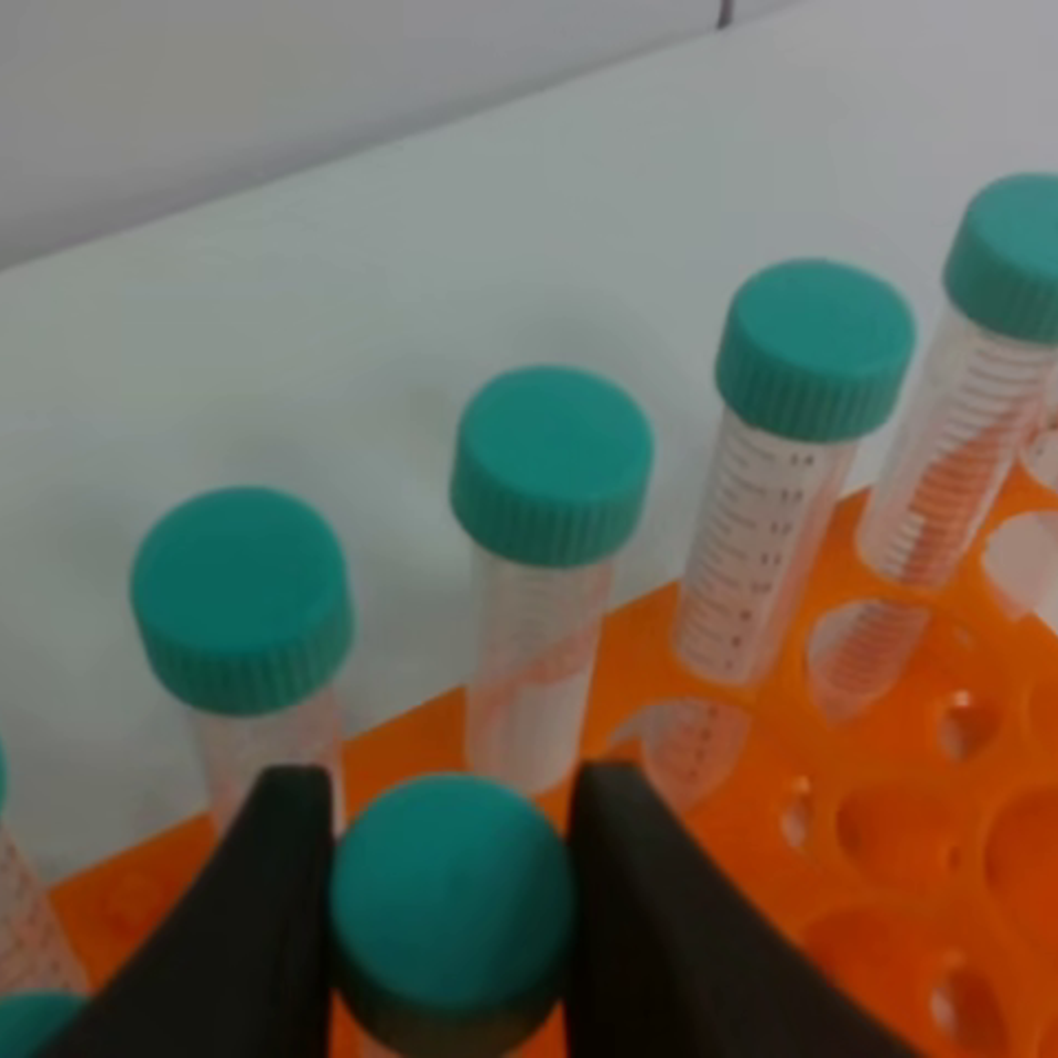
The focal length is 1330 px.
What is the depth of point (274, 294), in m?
0.326
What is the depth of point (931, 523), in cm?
19.1
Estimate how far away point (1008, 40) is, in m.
0.402
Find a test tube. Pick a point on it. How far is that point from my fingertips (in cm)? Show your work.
Where the fingertips would meet: pixel (452, 863), depth ≈ 12.4 cm
Test tube: pixel (452, 904), depth ≈ 10.6 cm
Ahead = object depth - fingertip depth = 10.6 - 12.4 = -1.8 cm
Right of the fingertips ≈ 0.0 cm
Down from the fingertips ≈ -0.1 cm
Straight-line distance = sqrt(ahead^2 + right^2 + down^2) = sqrt((-1.8)^2 + 0.0^2 + (-0.1)^2) = 1.8 cm
